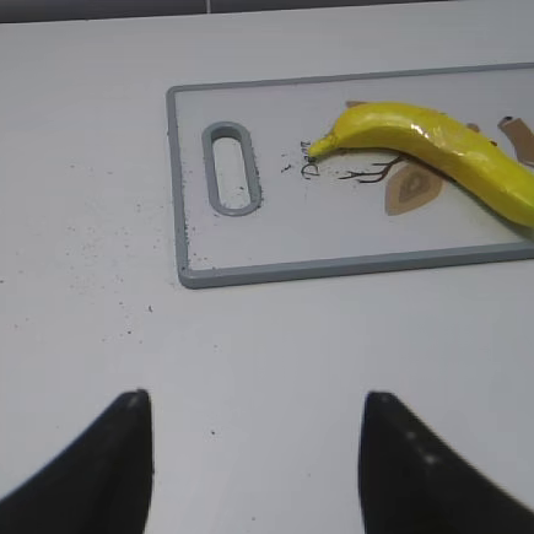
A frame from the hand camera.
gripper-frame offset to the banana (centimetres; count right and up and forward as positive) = (13.1, 1.5, 37.5)
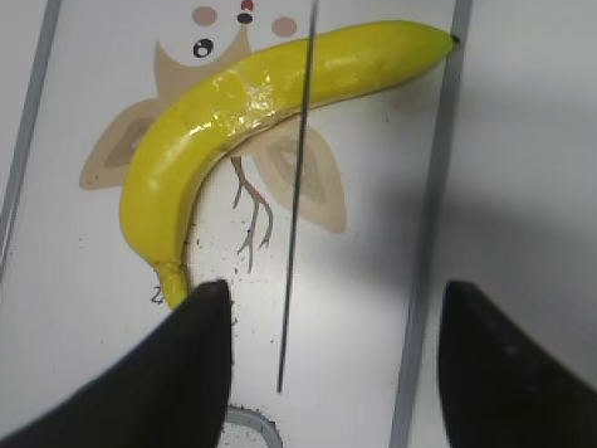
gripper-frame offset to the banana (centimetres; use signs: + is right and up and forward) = (1.4, 1.9, 17.7)
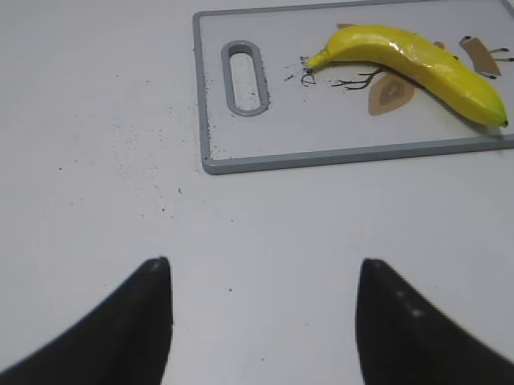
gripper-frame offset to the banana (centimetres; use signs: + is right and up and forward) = (13.2, 1.5, 37.4)
